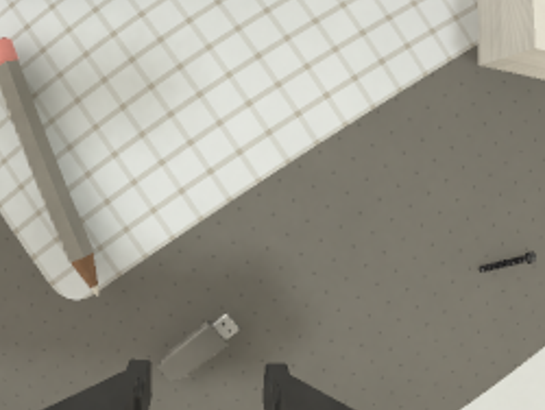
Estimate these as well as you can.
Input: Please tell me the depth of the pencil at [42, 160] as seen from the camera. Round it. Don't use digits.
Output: fifteen centimetres
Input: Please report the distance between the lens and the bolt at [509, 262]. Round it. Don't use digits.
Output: eighteen centimetres
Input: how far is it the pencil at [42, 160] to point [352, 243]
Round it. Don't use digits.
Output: eleven centimetres
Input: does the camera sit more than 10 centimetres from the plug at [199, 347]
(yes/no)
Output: yes
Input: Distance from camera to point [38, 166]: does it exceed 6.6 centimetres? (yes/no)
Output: yes
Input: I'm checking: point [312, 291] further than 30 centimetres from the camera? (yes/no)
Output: no
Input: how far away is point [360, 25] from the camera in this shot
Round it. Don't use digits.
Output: seventeen centimetres
